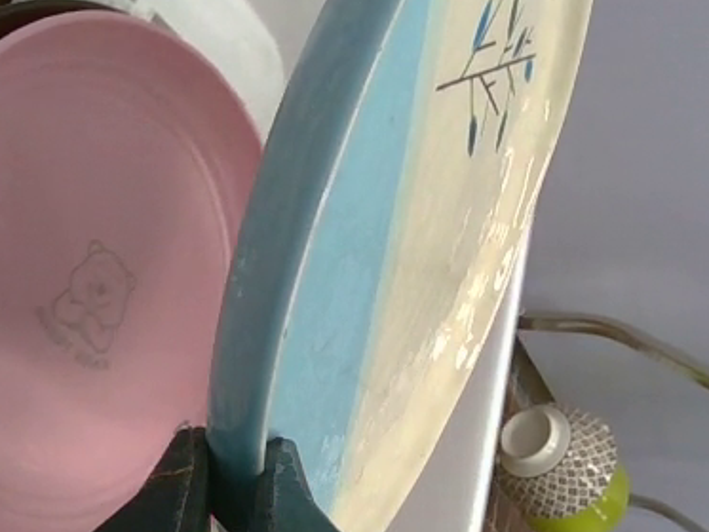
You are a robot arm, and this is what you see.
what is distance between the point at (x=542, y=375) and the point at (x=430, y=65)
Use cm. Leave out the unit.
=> 66.0
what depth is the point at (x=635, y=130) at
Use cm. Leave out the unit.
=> 49.9
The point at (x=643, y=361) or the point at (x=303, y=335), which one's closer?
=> point at (x=303, y=335)
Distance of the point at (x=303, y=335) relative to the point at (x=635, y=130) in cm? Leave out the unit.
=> 40.8
